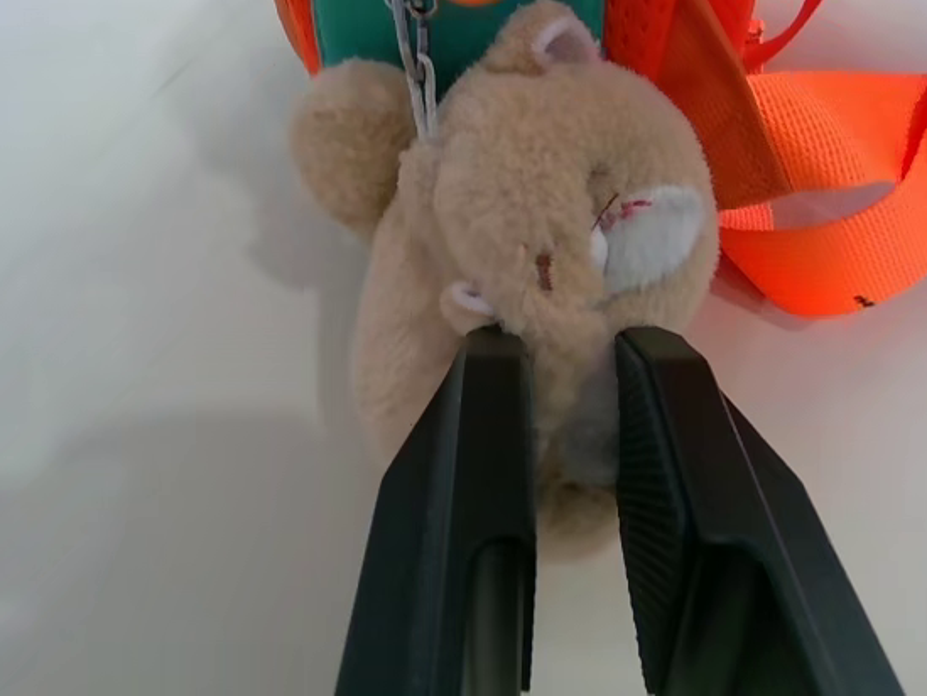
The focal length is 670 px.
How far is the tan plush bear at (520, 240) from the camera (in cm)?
9.5
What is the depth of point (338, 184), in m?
0.12
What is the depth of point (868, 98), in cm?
14.1
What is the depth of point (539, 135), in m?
0.09
